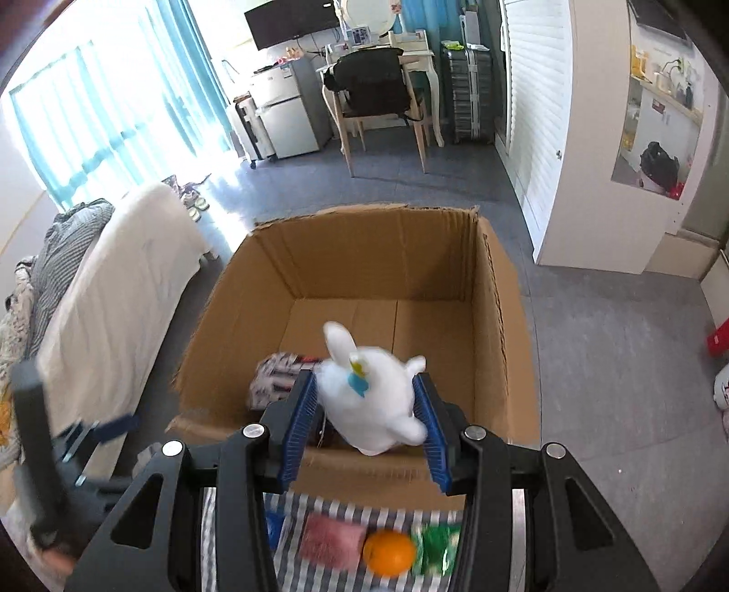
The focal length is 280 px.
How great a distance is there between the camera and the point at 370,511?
25.8 cm

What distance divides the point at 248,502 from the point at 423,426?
0.212ft

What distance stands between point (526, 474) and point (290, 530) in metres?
0.327

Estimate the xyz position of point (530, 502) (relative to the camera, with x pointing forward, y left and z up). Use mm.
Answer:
(56, -49, -57)

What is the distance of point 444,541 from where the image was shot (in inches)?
8.20

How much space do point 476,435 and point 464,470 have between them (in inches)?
0.51

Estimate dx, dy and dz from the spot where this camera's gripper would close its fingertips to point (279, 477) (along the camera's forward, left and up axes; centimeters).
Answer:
(-6.5, 2.4, -1.0)

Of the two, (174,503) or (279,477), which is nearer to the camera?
(174,503)

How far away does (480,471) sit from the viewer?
6.0 centimetres

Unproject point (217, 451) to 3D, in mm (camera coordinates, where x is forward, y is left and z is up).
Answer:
(71, 45, -45)

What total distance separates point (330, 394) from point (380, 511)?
251 mm

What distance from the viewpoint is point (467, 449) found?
0.073m

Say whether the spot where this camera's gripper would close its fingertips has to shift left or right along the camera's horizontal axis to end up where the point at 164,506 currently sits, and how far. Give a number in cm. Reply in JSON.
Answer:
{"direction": "left", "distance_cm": 4.9}

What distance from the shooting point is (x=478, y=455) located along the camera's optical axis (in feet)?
0.220

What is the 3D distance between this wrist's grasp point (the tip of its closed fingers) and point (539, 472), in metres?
0.088

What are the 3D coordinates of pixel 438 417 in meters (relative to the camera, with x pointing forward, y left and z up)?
(0.087, -0.026, -0.037)

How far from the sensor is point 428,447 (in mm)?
88

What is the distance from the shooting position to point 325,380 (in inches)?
4.32

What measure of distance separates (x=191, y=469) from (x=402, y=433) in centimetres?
7.2

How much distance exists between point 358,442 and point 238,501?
6.9 cm

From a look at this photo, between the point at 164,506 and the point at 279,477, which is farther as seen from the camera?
the point at 279,477

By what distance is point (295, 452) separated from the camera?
0.267 ft

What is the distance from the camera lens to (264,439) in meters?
0.074
